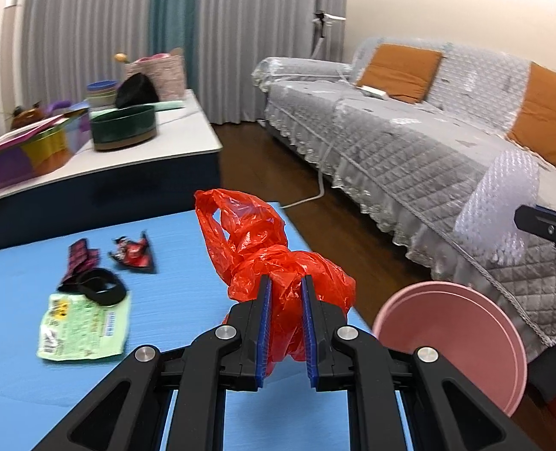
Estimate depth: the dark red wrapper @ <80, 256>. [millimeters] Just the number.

283

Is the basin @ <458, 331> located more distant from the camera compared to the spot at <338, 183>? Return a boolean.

False

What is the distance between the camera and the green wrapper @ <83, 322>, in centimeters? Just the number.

22.2

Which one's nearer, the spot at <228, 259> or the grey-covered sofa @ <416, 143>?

spot at <228, 259>

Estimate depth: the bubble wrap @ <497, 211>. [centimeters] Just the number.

13.9

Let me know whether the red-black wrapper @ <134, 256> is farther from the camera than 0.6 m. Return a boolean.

False

